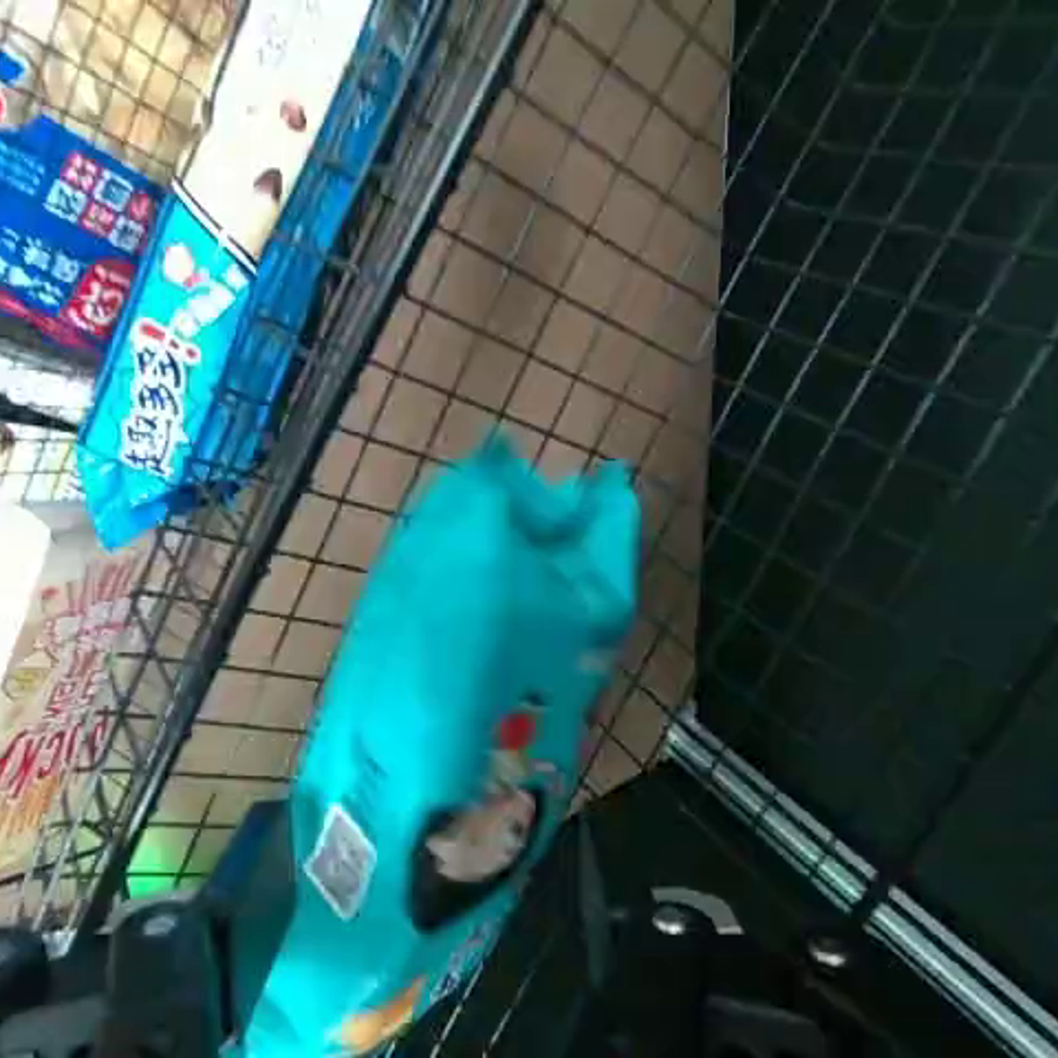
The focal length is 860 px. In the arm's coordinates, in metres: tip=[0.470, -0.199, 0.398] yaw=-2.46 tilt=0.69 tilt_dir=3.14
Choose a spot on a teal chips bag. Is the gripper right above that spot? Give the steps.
Teal chips bag: pixel (470, 662)
Spot straight below the gripper: (438, 831)
Gap right in the picture ≈ 0.003 m
Gap up in the picture ≈ 0.042 m
Picture right, in the arm's axes = (cos(yaw), sin(yaw)) = (cos(-2.46), sin(-2.46)) = (-0.777, -0.630)
Picture up, in the arm's axes = (-sin(yaw), cos(yaw)) = (0.630, -0.777)
Move = gap right × picture right + gap up × picture up = 0.003 × (-0.777, -0.630) + 0.042 × (0.630, -0.777) = (0.024, -0.035) m
New position = tip + move = (0.470, -0.199) + (0.024, -0.035) = (0.494, -0.234) m
Distance to move = √(0.024² + (-0.035)²) = 0.042 m
Lined up (within 0.02 m)? 0.042 ≥ 0.02, so no
